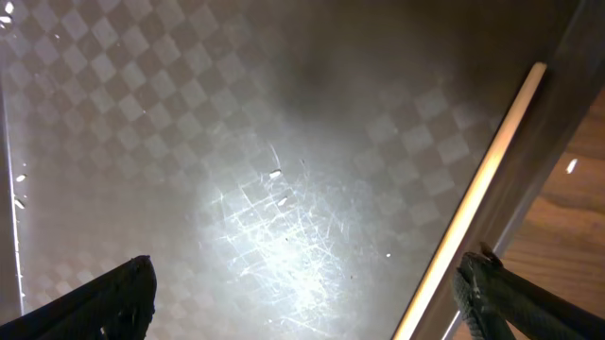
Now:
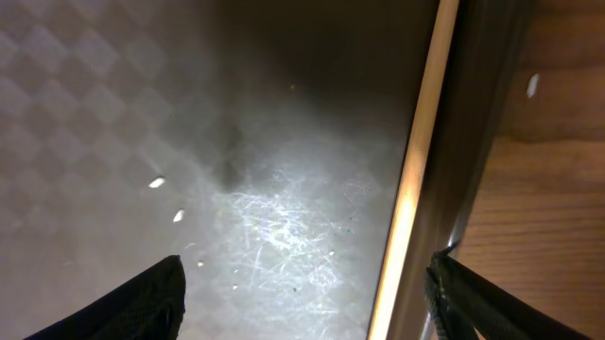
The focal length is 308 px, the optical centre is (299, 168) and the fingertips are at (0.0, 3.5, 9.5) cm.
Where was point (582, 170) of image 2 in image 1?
[597, 236]
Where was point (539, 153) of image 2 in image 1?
[566, 215]
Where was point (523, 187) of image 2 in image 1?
[548, 238]
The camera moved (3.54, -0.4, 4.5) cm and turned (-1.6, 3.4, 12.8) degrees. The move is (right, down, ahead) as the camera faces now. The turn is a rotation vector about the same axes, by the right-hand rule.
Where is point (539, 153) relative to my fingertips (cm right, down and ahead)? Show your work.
Match in image 1: (566, 215)
Lens distortion: small
Without the rotation = (566, 215) rotated by (1.6, -3.4, -12.8) degrees = (538, 149)
Parallax in y = 149 − 153 = -4 px, too small to triangulate
Depth ≈ 11.4 cm
Right of the camera = (x − centre x) × depth / focal length = (539 − 299) × 11.4 / 308 = 8.9 cm
Down from the camera = (y − centre y) × depth / focal length = (153 − 168) × 11.4 / 308 = -0.6 cm
From the fingertips = (right, down, depth) − fingertips = (8.9, -0.6, 11.4) − (0.0, 3.5, 9.5) = (8.9, -4.1, 1.9) cm
Is that point where the fingertips would close? no
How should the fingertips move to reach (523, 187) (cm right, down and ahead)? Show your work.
Match in image 1: (548, 238)
Lens distortion: small
Without the rotation = (548, 238) rotated by (1.6, -3.4, -12.8) degrees = (526, 174)
Parallax in y = 174 − 187 = -13 px
Pixels from centre = 174 − 168 = 6 px
Depth = (focal length × move down − pixels from centre × move ahead) / parallax = (308 × (-0.4) − 6 × 4.5) / (-13) = (-123.2 − 27) / (-13) = -150.2 / (-13) = 11.6 cm
Right of the camera = (x − centre x) × depth / focal length = (523 − 299) × 11.6 / 308 = 8.4 cm
Down from the camera = (y − centre y) × depth / focal length = (187 − 168) × 11.6 / 308 = 0.7 cm
From the fingertips = (right, down, depth) − fingertips = (8.4, 0.7, 11.6) − (0.0, 3.5, 9.5) = (8.4, -2.8, 2.1) cm
Is that point where the fingertips would close? no
